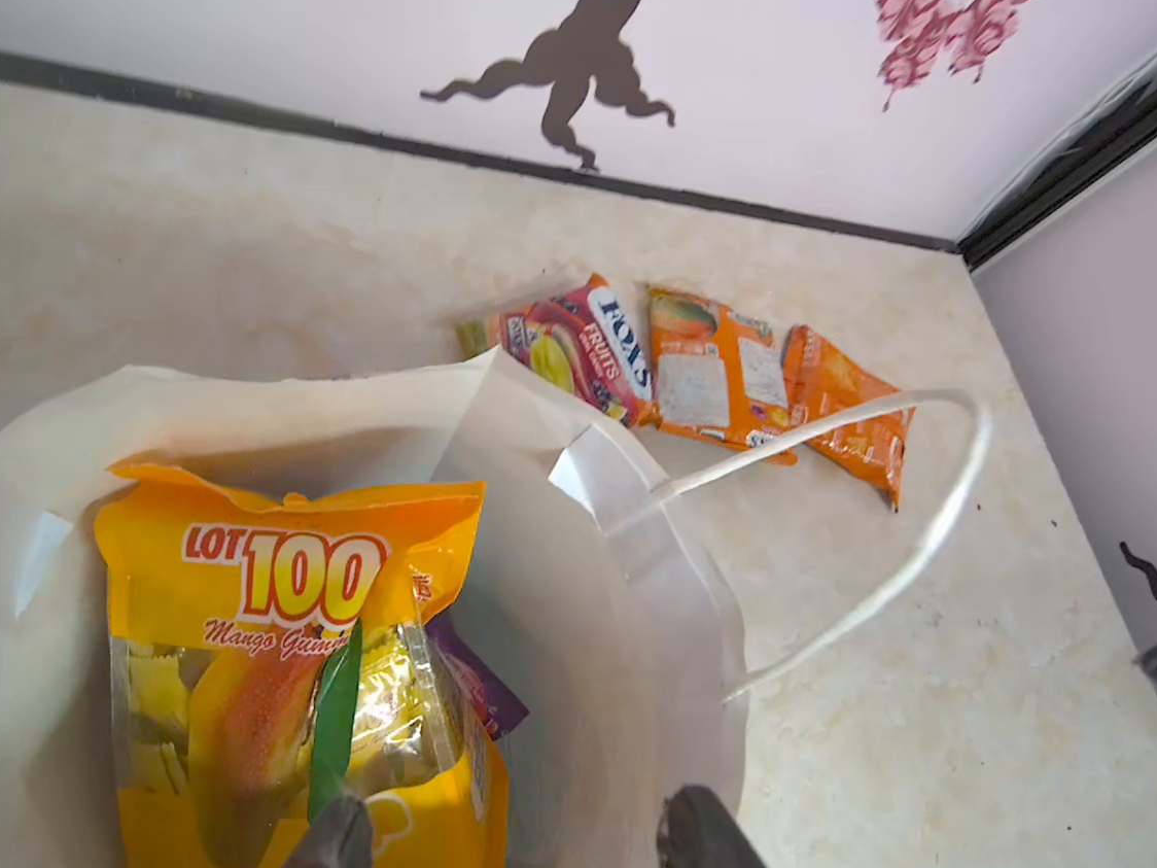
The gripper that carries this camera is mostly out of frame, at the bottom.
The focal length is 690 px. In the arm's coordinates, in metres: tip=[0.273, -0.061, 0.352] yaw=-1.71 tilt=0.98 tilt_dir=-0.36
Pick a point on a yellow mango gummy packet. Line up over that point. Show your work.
Yellow mango gummy packet: pixel (246, 586)
Spot straight below the gripper: (317, 836)
Error right in the image ~ -0.046 m
Error up in the image ~ 0.068 m
Image right, in the arm's axes = (cos(yaw), sin(yaw)) = (cos(-1.71), sin(-1.71)) = (-0.139, -0.990)
Image up, in the arm's axes = (-sin(yaw), cos(yaw)) = (0.990, -0.139)
Move = error right * image right + error up * image up = -0.046 * (-0.139, -0.990) + 0.068 * (0.990, -0.139) = (0.074, 0.036) m
New position = tip + move = (0.273, -0.061) + (0.074, 0.036) = (0.347, -0.025) m
Distance to move = sqrt(0.074**2 + 0.036**2) = 0.082 m
Lined up to begin with (within 0.02 m)? 0.082 >= 0.02, so no
